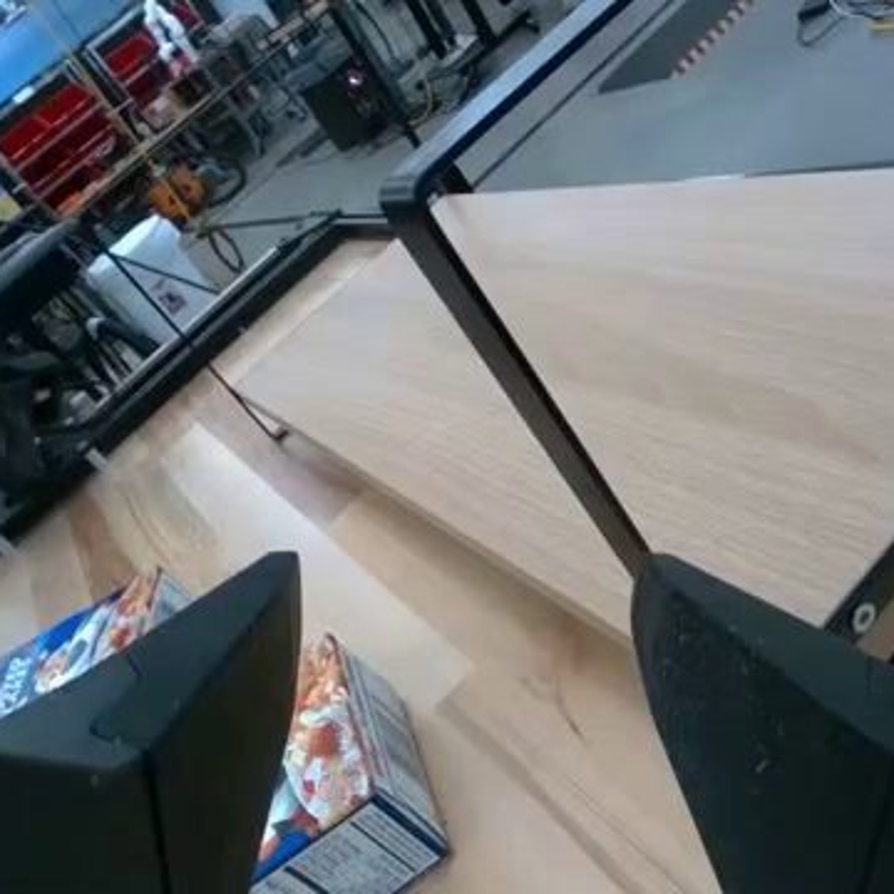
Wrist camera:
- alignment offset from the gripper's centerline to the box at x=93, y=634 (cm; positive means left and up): 15.5, -15.8
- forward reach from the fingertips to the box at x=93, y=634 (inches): 9.0
